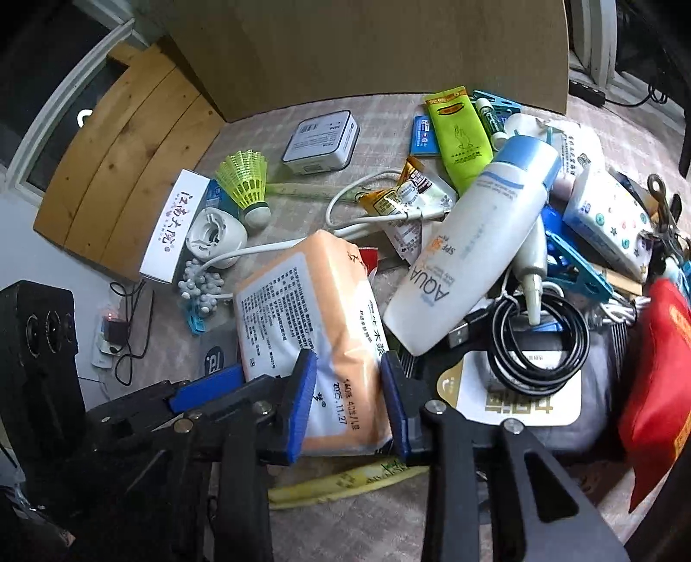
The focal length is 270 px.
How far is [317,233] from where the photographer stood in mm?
136

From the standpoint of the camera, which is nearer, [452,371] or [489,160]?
[452,371]

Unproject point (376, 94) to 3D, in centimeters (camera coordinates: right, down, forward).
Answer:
(3.7, -23.6, 26.0)

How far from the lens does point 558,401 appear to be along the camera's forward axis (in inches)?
3.56

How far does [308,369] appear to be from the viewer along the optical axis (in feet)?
0.343

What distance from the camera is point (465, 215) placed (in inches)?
4.97

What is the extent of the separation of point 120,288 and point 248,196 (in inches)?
15.77

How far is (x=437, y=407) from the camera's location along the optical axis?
77mm

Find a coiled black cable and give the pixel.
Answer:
(539, 337)

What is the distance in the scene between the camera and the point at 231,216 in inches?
9.34

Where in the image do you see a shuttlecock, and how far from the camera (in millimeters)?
(245, 182), 238 millimeters

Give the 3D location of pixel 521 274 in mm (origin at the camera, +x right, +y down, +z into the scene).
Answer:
(91, -7, 117)

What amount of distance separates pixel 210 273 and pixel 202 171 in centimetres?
26.7

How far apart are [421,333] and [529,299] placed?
60 mm

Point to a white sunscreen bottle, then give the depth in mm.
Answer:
(470, 246), 121 mm

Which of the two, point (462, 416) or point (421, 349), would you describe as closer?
point (462, 416)

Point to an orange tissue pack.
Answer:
[302,302]

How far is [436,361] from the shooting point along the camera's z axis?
13.6 centimetres

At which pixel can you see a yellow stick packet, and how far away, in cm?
(345, 480), 14.1 cm

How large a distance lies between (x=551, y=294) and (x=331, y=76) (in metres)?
0.333

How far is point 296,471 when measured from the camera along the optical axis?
0.549 feet
